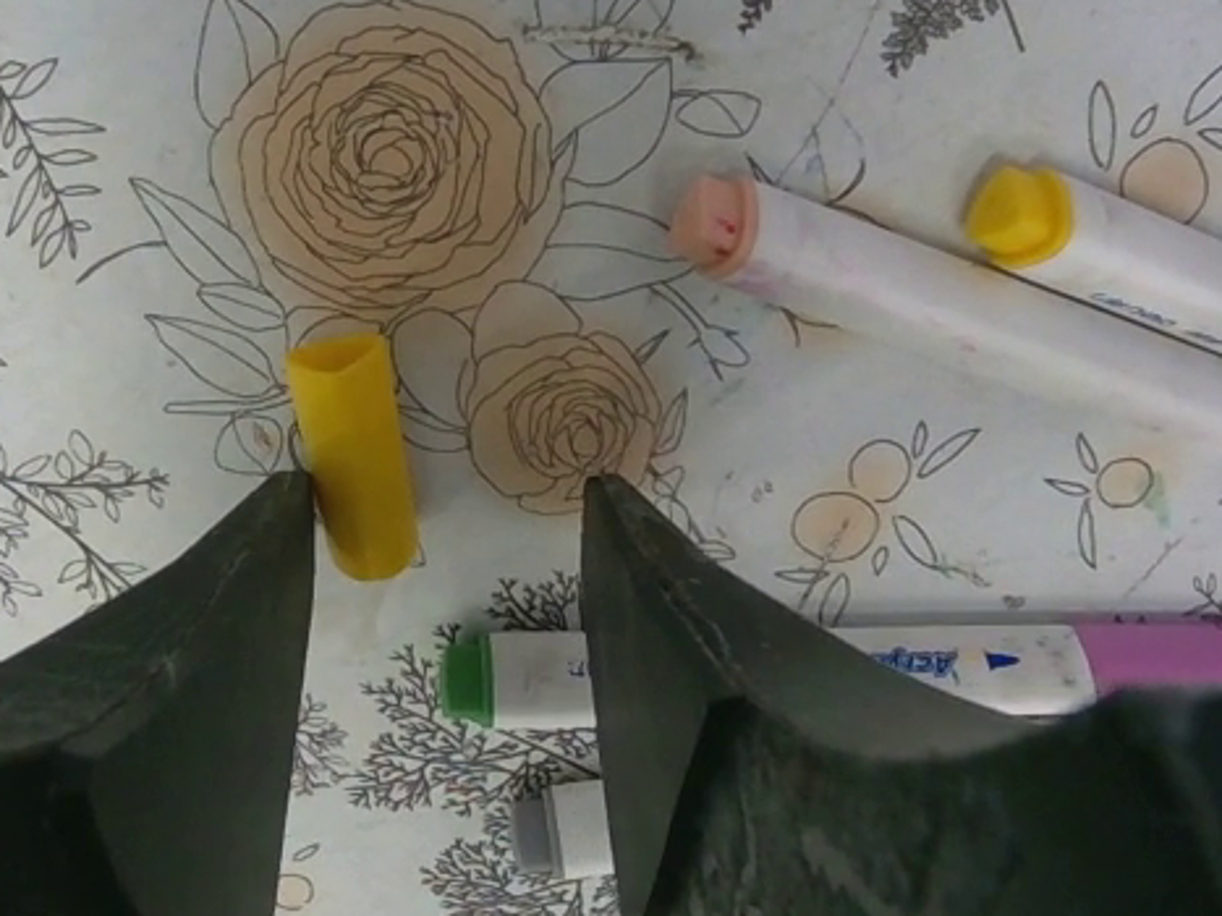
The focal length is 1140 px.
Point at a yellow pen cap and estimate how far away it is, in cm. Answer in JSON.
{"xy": [351, 451], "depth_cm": 14.3}
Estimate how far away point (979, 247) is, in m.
0.144
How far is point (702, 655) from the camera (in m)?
0.085
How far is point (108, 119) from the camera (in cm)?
13.4
